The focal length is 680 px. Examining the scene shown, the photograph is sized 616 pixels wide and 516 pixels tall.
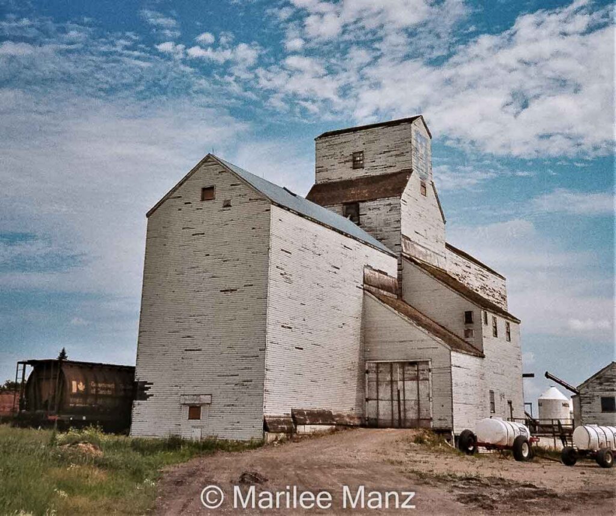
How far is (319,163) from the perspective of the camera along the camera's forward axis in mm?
44781

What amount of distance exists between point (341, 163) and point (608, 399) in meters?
26.8

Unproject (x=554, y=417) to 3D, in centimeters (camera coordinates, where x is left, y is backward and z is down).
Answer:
(-2031, -5616, 1312)

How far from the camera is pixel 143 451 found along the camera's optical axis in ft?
72.8

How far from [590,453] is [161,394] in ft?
56.7

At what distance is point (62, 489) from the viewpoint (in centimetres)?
1355

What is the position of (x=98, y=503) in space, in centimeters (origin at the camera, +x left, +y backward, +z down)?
(399, -1297, 467)

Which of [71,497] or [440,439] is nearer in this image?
[71,497]

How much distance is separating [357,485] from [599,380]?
40.8 m

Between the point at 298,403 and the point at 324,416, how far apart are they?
201cm

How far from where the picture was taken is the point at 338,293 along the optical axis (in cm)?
3175

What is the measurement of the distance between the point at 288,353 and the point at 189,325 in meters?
4.27

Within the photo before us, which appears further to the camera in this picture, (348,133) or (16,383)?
(348,133)

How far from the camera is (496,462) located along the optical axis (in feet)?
80.8

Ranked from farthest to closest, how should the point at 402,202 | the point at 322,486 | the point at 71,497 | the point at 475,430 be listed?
the point at 402,202 > the point at 475,430 > the point at 322,486 > the point at 71,497

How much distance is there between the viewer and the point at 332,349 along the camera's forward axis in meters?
30.7

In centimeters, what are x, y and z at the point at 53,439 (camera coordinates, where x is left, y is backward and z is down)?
(755, -2019, 539)

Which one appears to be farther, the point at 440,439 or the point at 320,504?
the point at 440,439

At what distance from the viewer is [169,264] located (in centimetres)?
2931

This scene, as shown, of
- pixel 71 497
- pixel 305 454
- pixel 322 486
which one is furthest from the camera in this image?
pixel 305 454

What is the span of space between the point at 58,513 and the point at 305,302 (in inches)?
715

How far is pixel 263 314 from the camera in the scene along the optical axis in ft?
87.5

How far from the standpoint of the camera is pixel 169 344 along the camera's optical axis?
28.3 meters
